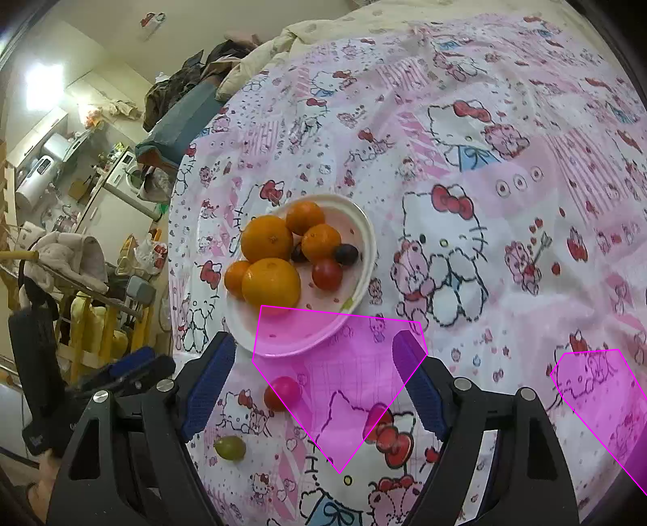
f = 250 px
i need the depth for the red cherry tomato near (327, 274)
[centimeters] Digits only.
23.9
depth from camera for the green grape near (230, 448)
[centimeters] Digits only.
20.0
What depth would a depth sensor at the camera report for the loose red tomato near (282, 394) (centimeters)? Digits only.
21.0
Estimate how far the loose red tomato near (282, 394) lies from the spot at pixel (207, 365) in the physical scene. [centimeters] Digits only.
14.8
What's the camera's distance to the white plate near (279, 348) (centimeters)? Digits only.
22.6
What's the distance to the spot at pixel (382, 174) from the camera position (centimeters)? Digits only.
27.1
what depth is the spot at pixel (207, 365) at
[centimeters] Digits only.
8.5
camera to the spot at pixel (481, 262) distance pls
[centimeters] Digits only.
17.3
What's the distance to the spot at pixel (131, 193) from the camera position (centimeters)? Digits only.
203.3
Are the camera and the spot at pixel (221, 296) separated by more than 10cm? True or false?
true
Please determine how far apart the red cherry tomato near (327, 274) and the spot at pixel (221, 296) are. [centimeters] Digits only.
16.1
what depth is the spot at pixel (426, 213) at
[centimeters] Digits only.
21.2
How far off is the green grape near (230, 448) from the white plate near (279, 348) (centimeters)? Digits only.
12.7
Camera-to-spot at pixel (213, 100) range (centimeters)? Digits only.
62.3
